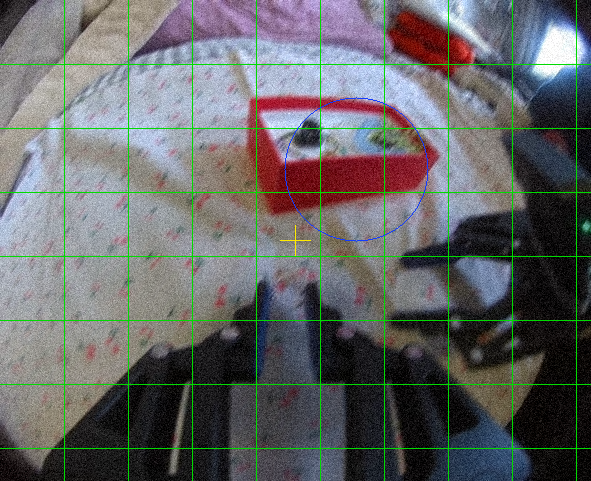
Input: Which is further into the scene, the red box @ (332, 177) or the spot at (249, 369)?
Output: The red box @ (332, 177).
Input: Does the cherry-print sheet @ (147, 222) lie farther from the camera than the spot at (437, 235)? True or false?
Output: False.
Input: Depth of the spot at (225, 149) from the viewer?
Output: Roughly 21 cm.
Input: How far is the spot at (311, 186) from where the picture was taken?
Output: Roughly 17 cm.
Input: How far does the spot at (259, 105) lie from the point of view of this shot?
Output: Roughly 18 cm.
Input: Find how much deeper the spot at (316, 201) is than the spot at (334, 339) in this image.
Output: Roughly 11 cm.
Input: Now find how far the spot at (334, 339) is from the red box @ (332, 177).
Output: Roughly 12 cm.
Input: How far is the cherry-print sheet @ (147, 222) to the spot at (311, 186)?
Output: Roughly 13 cm.
